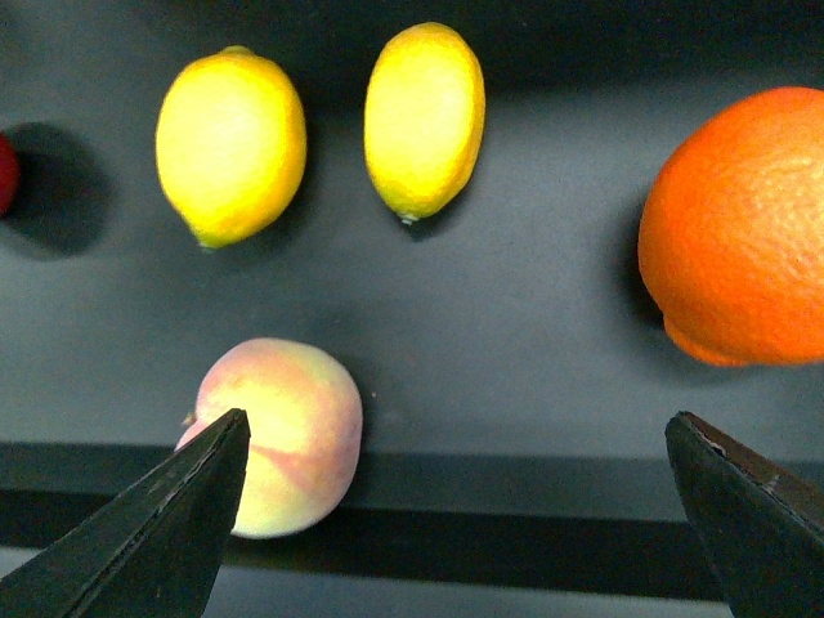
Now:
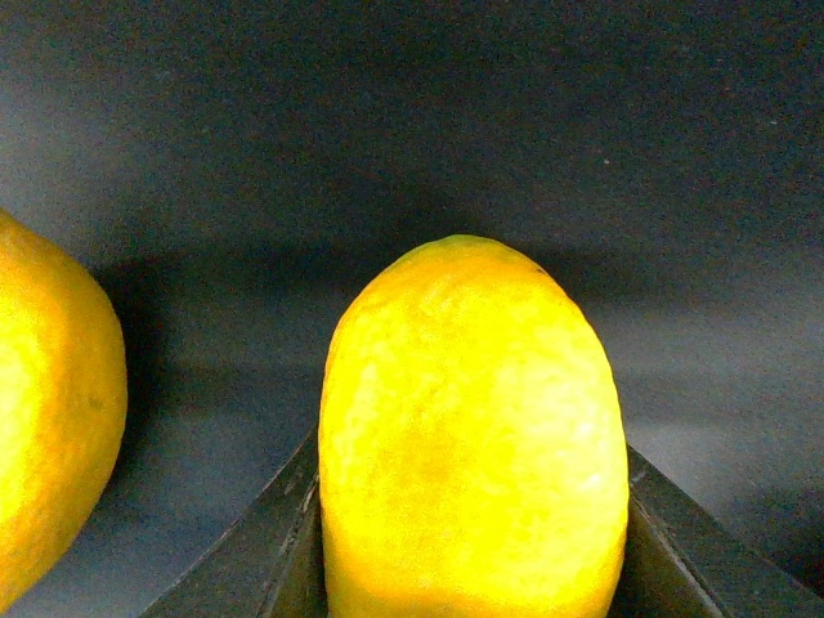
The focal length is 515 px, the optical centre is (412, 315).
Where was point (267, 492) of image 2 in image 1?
on the gripper
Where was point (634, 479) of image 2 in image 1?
on the gripper
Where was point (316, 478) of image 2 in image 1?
on the gripper
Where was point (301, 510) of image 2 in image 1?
on the gripper
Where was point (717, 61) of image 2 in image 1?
out of view
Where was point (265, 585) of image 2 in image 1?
on the gripper
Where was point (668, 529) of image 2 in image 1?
on the gripper
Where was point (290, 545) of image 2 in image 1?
on the gripper
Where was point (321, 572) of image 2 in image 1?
on the gripper
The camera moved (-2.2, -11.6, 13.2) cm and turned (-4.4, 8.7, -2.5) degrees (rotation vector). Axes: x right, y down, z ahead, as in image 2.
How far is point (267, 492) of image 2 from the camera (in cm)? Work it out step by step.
In image 1: it moves with the camera, so can't triangulate
Estimated depth: about 7.3 cm
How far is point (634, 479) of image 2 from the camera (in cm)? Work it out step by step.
In image 1: it moves with the camera, so can't triangulate
Estimated depth: about 7.7 cm
